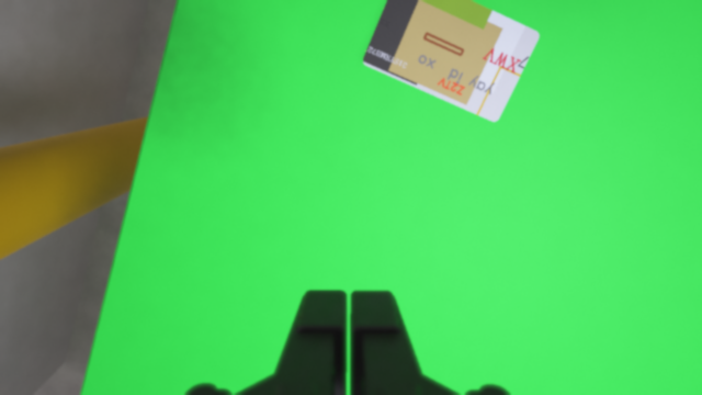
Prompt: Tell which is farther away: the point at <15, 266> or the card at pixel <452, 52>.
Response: the point at <15, 266>

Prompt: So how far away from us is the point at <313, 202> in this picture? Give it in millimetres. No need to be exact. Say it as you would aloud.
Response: two hundred ninety-one millimetres

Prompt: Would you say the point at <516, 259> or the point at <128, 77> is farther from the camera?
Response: the point at <128, 77>

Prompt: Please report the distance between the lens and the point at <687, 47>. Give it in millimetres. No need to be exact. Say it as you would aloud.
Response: two hundred seventy-one millimetres

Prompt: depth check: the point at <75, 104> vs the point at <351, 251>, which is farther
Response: the point at <75, 104>

